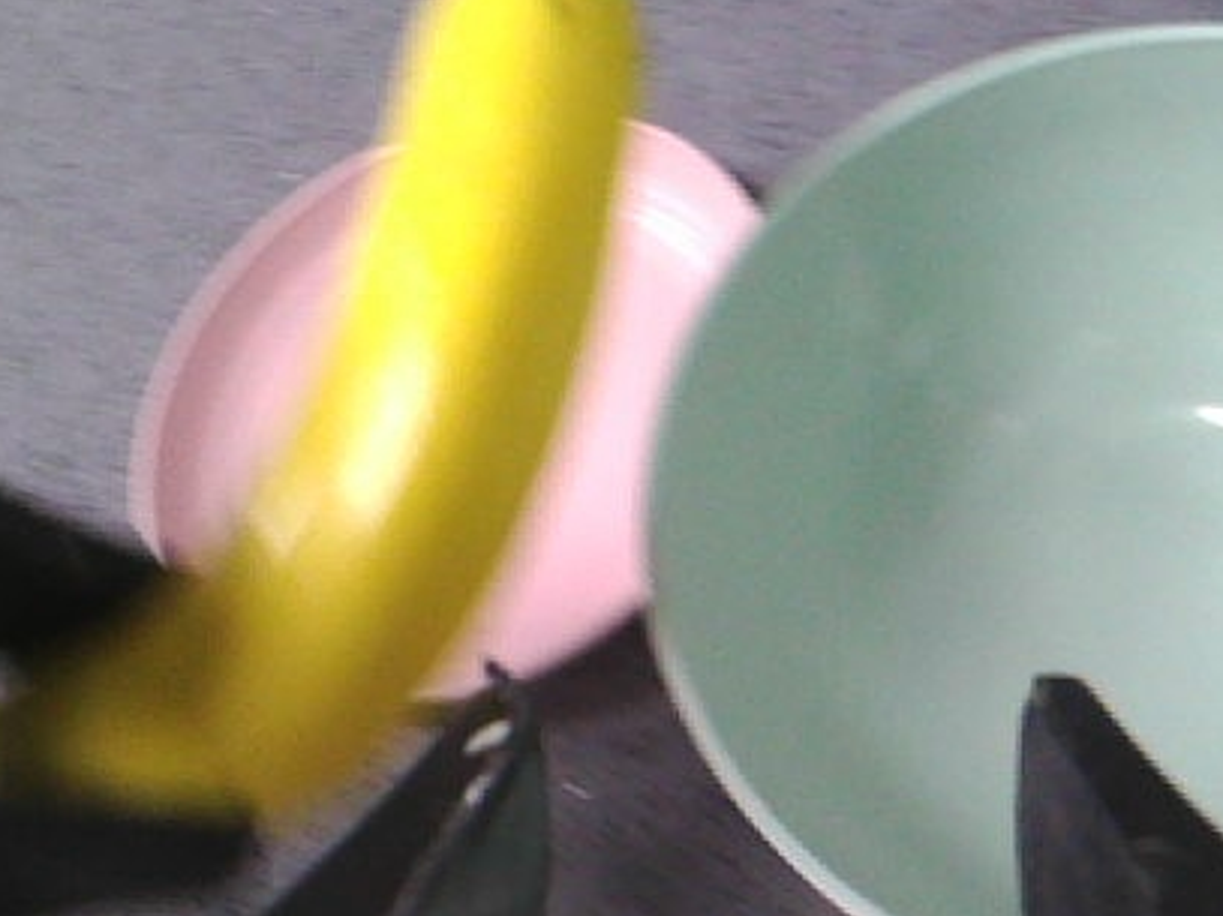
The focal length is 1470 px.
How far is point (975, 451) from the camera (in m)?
0.347
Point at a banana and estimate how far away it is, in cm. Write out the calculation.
Location: (256, 677)
Opposite edges: (48, 794), (635, 83)
Apparent size = √((635 - 48)² + (794 - 83)²) = 922 px
Physical size ≈ 12.8 cm
Distance from the camera = focal length × physical size / apparent size = 1470 × 12.8 / 922 = 20.4 cm
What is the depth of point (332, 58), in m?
0.553
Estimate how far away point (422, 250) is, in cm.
18.4
